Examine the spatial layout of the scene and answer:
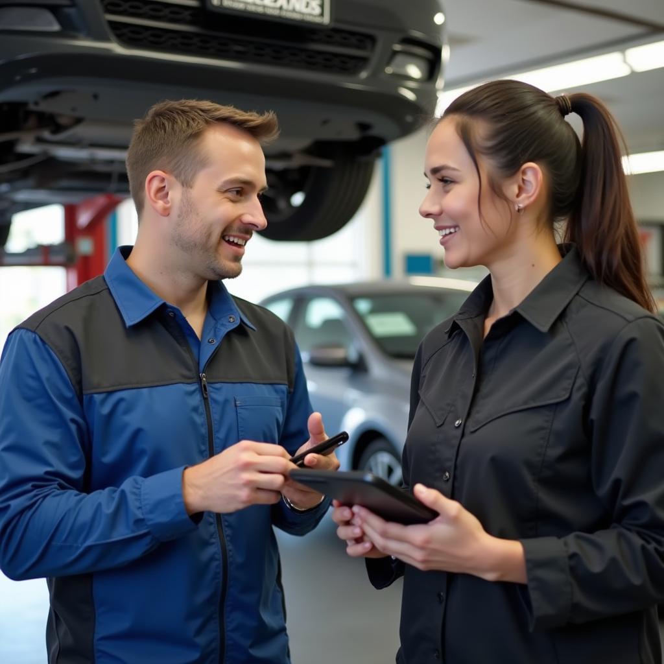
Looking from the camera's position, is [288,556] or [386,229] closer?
[288,556]

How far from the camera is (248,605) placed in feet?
4.74

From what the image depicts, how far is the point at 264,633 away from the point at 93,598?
0.30 m

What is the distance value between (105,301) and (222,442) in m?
0.32

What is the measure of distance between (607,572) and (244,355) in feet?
2.42

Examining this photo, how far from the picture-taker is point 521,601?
3.93ft

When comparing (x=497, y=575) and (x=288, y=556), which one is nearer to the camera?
(x=497, y=575)

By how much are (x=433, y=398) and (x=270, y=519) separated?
0.41m

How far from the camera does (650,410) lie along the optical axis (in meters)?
1.12

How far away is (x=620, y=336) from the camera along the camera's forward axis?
1158mm

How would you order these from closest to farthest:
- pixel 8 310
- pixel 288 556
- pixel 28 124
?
pixel 28 124 → pixel 288 556 → pixel 8 310

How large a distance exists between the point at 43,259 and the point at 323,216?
58.5 inches

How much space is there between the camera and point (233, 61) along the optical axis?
257 centimetres

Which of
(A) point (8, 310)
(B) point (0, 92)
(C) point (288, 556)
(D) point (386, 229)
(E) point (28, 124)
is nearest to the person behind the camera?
(B) point (0, 92)

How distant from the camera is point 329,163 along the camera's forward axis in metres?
3.41

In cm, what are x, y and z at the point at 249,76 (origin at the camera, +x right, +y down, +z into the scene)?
(-25, -78, 259)

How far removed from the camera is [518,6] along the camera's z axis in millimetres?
7324

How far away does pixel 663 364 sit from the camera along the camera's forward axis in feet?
3.76

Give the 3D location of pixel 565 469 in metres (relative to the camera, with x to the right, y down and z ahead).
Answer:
(0.32, 0.19, 1.17)

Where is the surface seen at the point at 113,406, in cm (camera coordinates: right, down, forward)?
(-35, 12, 138)

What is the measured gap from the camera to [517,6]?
24.0 ft

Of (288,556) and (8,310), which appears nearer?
(288,556)

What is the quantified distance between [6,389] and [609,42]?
844 cm
